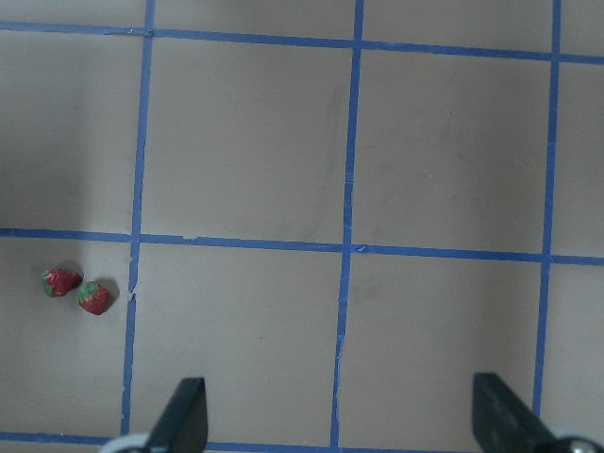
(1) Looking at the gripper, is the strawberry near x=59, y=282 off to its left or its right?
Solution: left
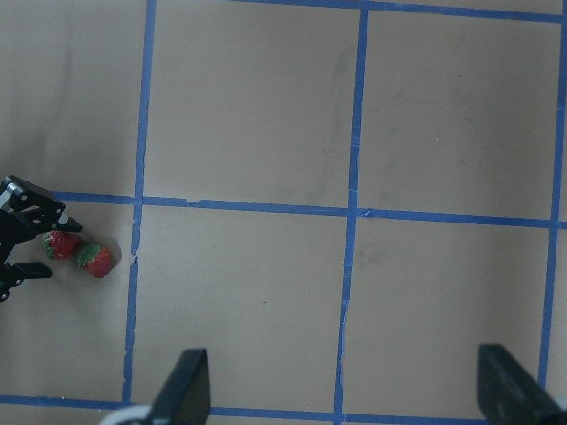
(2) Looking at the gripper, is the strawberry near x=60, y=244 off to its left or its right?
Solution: left
